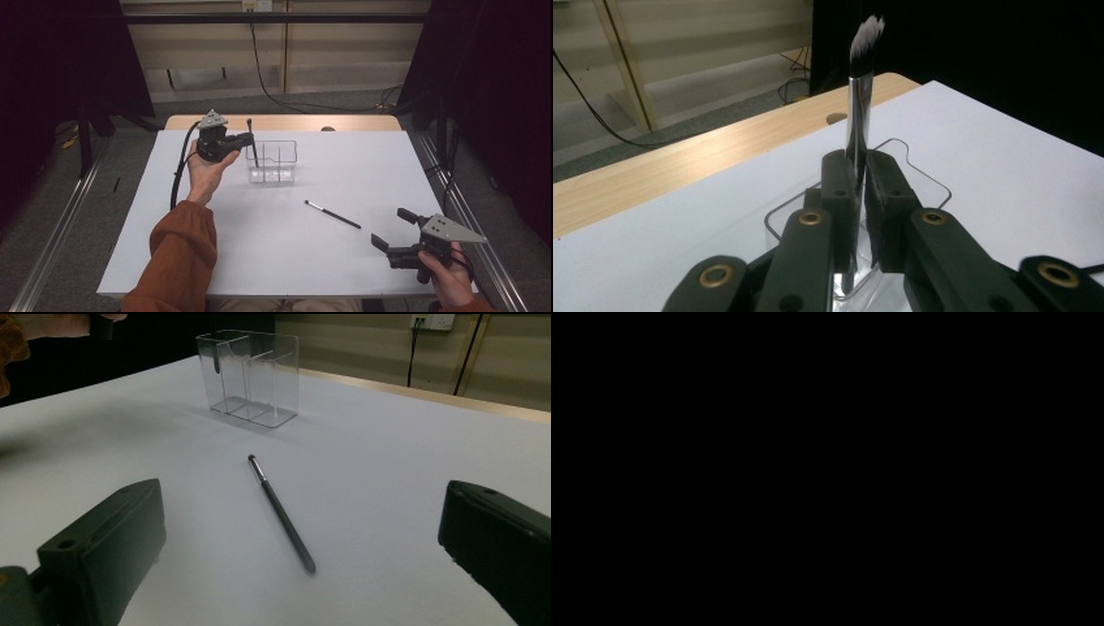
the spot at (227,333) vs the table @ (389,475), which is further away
The spot at (227,333) is the more distant one.
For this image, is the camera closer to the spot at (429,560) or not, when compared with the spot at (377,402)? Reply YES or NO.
YES.
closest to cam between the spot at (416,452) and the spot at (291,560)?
Pretty sure it's the spot at (291,560).
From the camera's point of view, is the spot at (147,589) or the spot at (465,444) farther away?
It would be the spot at (465,444).
